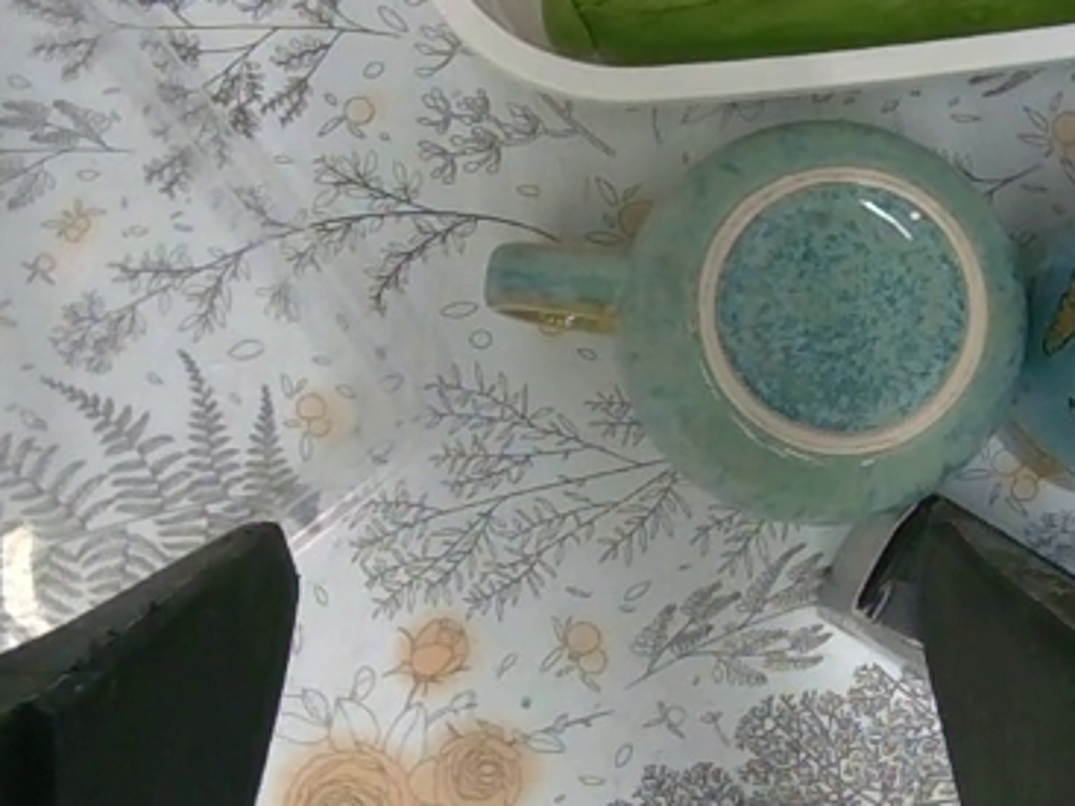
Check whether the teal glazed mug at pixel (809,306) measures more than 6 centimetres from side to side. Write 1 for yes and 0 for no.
1
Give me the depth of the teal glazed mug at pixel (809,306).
314 millimetres
